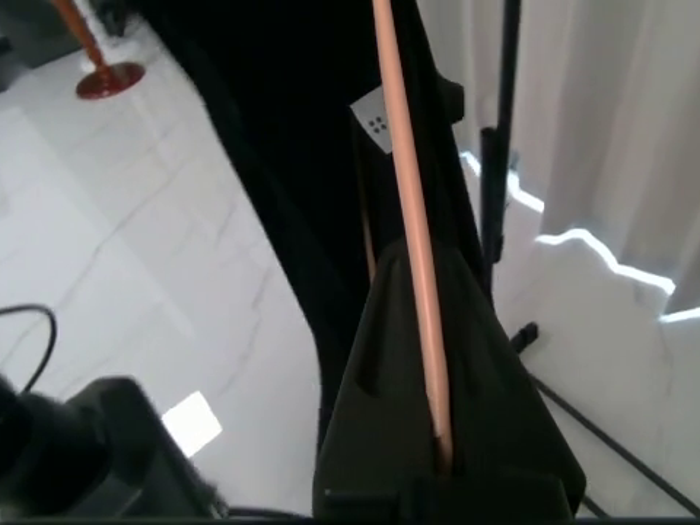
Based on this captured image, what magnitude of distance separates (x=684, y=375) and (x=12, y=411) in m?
1.324

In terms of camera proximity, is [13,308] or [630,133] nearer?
[630,133]

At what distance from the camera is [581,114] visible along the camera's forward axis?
4.008 feet

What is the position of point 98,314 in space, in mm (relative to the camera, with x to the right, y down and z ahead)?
(-823, 170, 1589)

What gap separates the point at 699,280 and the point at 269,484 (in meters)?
1.249

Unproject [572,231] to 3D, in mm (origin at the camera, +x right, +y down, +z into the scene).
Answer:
(709, -100, 1460)

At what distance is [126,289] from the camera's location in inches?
64.52

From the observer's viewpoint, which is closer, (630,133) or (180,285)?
(630,133)

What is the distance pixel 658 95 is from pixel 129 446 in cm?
129.5

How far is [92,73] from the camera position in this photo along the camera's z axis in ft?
9.131

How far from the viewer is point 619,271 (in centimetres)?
133.2

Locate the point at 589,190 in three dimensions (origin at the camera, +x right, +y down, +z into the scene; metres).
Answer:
(0.731, -0.220, 1.391)

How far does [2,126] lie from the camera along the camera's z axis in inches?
101.46

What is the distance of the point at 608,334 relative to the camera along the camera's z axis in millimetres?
1222

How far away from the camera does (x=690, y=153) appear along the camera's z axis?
1.116 metres

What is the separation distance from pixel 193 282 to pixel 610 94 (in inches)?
53.92

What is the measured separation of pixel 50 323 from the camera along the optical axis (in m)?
1.593

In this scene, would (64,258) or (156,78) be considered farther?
(156,78)

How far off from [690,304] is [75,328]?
1.844 metres

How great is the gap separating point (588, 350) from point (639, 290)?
25.4cm

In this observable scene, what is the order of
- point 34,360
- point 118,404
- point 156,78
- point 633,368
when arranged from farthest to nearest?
1. point 156,78
2. point 34,360
3. point 633,368
4. point 118,404

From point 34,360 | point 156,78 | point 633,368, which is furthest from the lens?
point 156,78

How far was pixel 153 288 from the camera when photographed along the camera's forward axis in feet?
5.322
